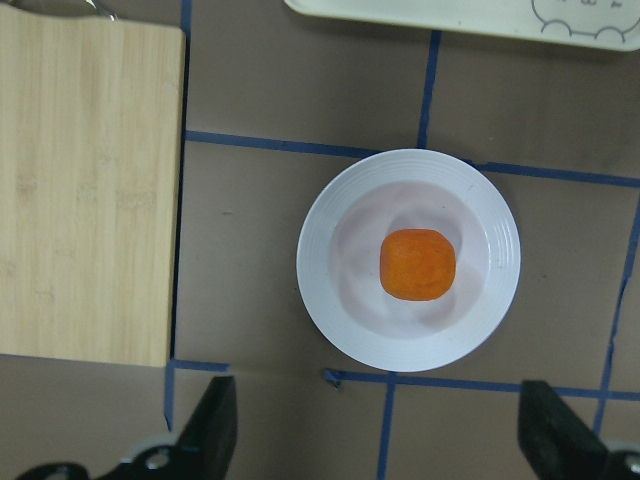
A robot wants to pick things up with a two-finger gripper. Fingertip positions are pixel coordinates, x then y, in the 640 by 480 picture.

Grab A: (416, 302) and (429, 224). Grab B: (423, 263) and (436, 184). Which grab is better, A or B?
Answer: A

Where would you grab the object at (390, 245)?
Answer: [[371, 262], [460, 263]]

